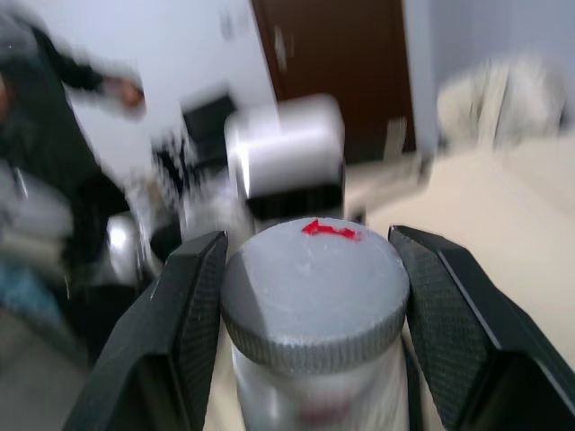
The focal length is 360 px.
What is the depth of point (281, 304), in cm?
7.9
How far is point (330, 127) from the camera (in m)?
0.129
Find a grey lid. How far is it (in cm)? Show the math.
Pixel: (314, 303)
Endpoints: (222, 295), (407, 295)
Apparent size = 407 − 222 = 185 px
Physical size ≈ 4.2 cm
Depth = focal length × physical size / apparent size = 360 × 4.2 / 185 = 8.2 cm
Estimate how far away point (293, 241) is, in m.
0.097
